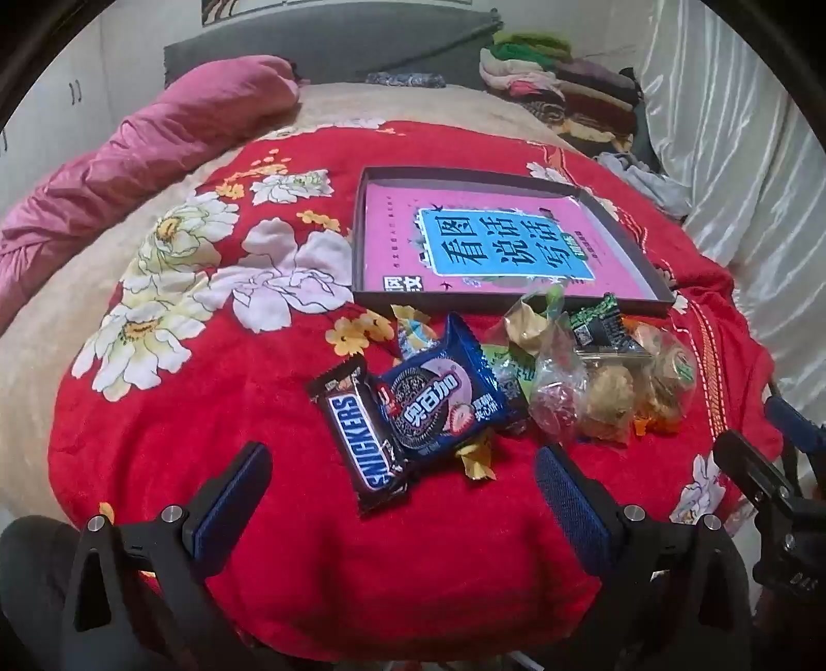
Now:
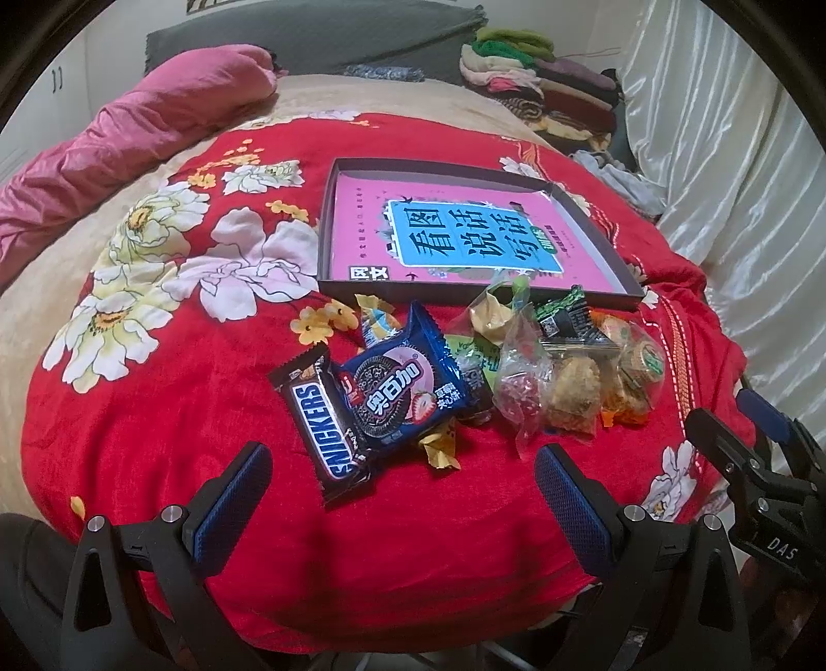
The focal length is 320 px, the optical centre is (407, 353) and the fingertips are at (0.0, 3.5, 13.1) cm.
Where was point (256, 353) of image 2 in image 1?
[292, 364]
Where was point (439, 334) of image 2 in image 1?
[476, 345]
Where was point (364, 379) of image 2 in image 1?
[402, 390]
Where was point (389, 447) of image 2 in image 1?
[426, 458]
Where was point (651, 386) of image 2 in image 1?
[683, 394]
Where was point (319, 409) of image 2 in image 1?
[356, 420]
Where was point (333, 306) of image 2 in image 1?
[369, 316]
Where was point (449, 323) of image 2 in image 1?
[485, 333]
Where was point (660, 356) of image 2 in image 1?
[691, 363]
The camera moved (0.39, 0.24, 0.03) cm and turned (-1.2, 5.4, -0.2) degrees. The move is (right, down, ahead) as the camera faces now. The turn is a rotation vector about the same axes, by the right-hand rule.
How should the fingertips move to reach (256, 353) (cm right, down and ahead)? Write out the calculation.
Match in image 1: (292, 364)
Lens distortion: small
Without the rotation = (292, 364) rotated by (1.2, -5.4, 0.2) degrees = (257, 357)
Shift in y = 357 - 353 = 4 px, too small to triangulate
Depth ≈ 18.2 cm
Right of the camera ≈ -9.3 cm
Down from the camera ≈ 0.0 cm
Offset = (right, down, depth) - fingertips = (-9.3, 0.0, 18.2) - (0.0, 3.5, 13.1) = (-9.3, -3.5, 5.1) cm
Between the fingers? no
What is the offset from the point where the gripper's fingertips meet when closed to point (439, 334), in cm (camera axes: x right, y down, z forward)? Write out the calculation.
Match in image 1: (476, 345)
Lens distortion: small
Without the rotation = (476, 345) rotated by (1.2, -5.4, 0.2) degrees = (445, 339)
Shift in x = 445 - 439 = 6 px, too small to triangulate
Depth ≈ 16.6 cm
Right of the camera = (x - centre x) × depth / focal length = (439 - 407) × 16.6 / 320 = 1.7 cm
Down from the camera = (y - centre y) × depth / focal length = (334 - 353) × 16.6 / 320 = -1.0 cm
Offset = (right, down, depth) - fingertips = (1.7, -1.0, 16.6) - (0.0, 3.5, 13.1) = (1.7, -4.5, 3.5) cm
Between the fingers? no
